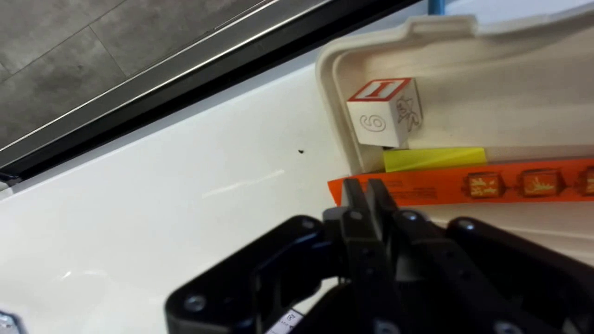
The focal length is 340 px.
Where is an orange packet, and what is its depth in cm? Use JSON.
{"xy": [524, 183], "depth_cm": 18.4}
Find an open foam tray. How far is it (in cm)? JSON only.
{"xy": [492, 104], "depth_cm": 18.7}
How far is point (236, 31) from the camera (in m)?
0.27
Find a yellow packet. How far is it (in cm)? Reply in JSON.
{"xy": [434, 159], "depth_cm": 21.0}
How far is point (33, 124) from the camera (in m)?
1.44
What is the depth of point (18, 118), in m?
1.43
